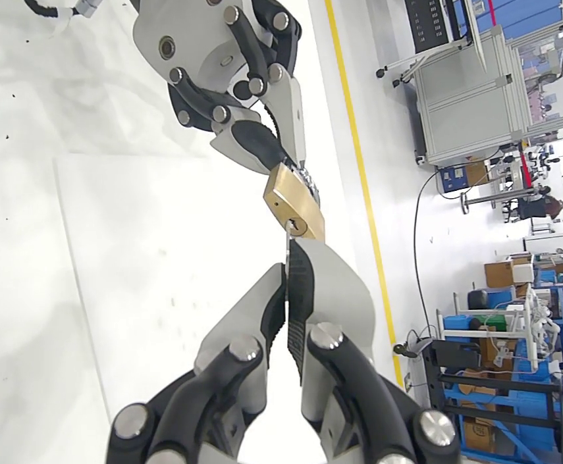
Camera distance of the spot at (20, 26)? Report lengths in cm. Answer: Depth: 24cm.
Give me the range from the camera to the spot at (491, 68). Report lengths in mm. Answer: The depth is 2332mm.
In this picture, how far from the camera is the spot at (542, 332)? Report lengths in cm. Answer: About 217cm from the camera.
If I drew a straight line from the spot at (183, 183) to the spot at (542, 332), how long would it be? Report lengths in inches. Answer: Approximately 110in.
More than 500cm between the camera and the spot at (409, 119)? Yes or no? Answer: No
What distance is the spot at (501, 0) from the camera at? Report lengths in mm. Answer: The spot at (501, 0) sits about 4495mm away.
